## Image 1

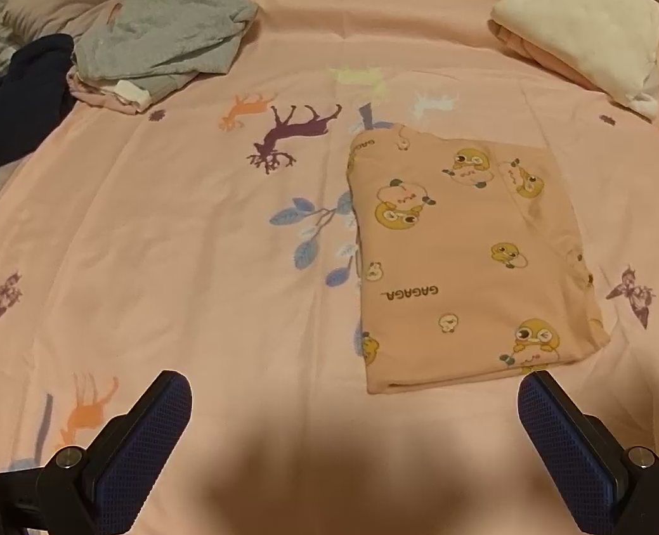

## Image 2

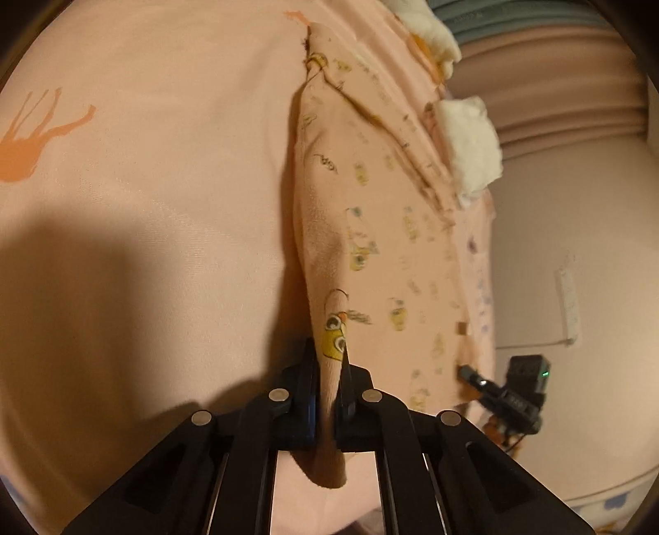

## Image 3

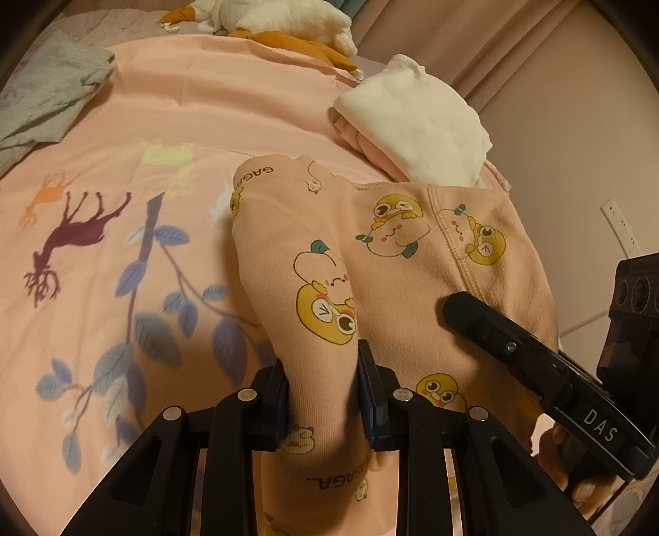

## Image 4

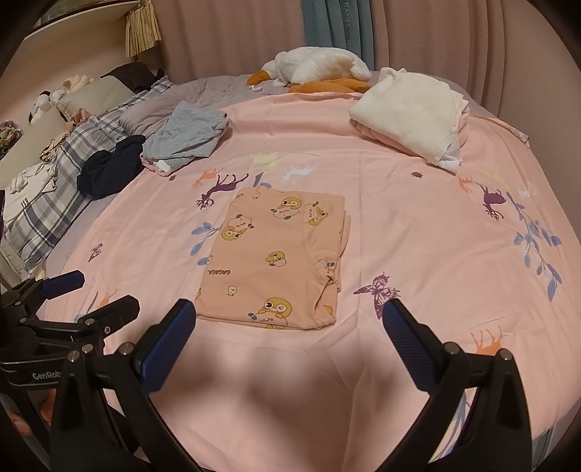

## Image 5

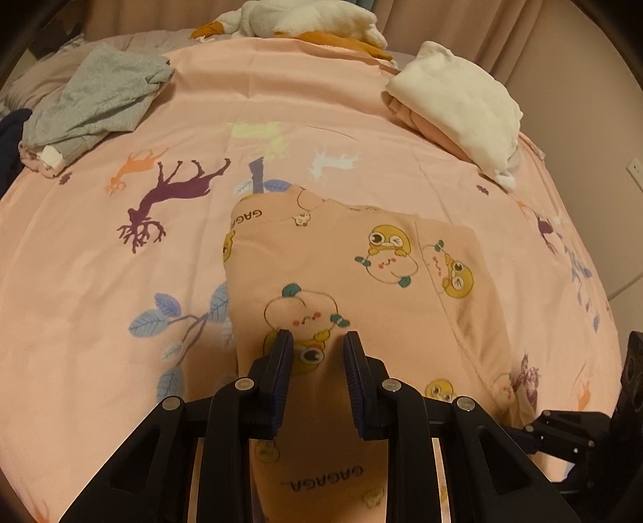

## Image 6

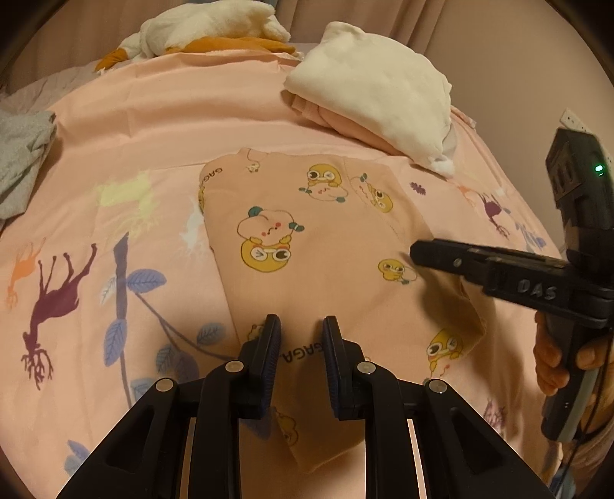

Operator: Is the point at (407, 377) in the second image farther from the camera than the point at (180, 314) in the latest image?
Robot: yes
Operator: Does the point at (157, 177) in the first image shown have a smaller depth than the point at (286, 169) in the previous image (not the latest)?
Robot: no
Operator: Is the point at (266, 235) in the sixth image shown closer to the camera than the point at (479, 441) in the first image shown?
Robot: yes
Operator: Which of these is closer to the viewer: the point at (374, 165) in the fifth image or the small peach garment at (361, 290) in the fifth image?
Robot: small peach garment at (361, 290) in the fifth image
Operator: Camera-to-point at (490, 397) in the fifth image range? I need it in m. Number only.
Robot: 0.118
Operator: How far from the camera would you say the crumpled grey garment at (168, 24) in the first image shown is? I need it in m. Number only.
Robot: 0.482
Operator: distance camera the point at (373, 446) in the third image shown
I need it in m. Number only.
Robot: 0.066
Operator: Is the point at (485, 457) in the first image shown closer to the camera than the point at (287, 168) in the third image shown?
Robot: no
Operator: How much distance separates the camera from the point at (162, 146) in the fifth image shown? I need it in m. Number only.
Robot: 0.216
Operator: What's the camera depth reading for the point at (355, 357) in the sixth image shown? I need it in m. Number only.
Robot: 0.088
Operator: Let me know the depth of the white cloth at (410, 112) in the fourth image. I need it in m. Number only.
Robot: 0.399
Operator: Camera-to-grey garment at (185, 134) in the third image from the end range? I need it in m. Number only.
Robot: 0.580
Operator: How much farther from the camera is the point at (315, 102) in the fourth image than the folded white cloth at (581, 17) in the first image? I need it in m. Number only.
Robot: 0.164
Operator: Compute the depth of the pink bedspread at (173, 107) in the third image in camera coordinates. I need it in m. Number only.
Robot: 0.248
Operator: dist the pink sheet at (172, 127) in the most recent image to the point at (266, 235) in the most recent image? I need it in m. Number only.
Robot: 0.250
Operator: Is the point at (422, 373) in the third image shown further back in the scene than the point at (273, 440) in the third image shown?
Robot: yes
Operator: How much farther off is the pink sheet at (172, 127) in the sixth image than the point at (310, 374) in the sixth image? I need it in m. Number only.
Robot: 0.140
